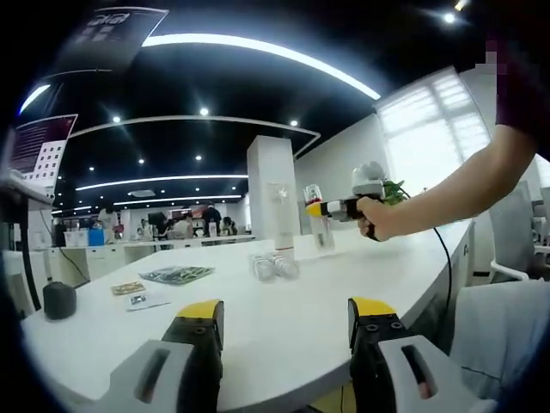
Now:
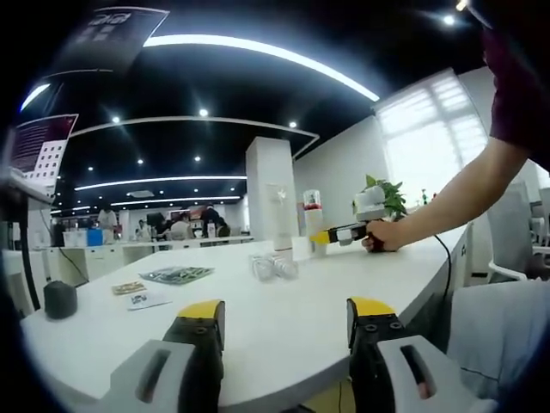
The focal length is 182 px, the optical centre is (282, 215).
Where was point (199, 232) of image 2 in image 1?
[201, 231]
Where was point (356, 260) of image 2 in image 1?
[357, 259]
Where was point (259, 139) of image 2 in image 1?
[261, 138]
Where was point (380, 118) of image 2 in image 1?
[381, 116]
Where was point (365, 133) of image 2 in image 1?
[366, 132]
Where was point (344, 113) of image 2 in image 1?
[345, 111]
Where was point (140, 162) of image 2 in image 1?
[141, 161]
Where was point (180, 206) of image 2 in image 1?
[181, 205]
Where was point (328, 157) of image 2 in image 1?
[330, 156]
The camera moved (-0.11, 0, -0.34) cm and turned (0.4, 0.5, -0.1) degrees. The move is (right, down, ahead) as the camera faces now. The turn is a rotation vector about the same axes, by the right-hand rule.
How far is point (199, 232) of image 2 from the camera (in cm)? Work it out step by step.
In image 1: (201, 231)
Lens distortion: too large to triangulate
Depth ≈ 253.6 cm
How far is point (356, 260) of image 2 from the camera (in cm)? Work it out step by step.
In image 1: (357, 259)
Lens distortion: too large to triangulate
Depth ≈ 33.4 cm
